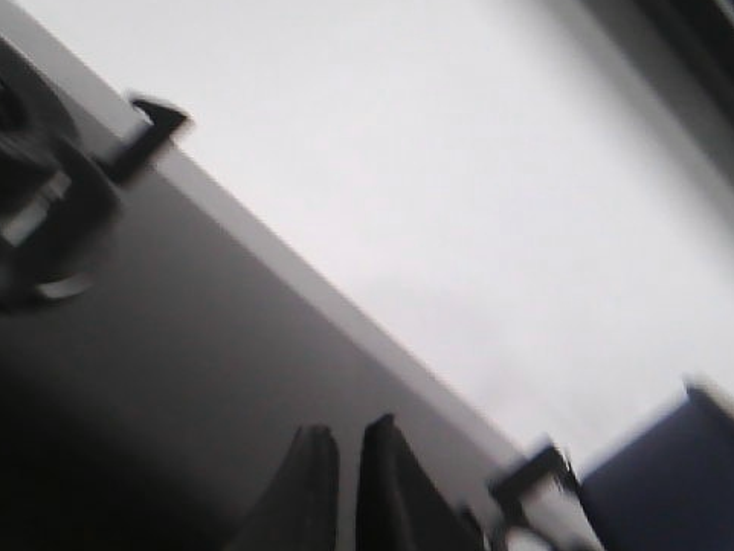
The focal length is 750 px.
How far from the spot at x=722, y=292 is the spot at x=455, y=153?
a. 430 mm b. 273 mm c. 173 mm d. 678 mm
b

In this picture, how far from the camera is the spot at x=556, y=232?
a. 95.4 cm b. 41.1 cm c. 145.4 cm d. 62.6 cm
d

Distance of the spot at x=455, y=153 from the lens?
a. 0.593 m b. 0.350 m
a

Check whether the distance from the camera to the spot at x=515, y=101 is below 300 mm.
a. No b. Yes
a

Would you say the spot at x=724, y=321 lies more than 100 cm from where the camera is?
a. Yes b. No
b

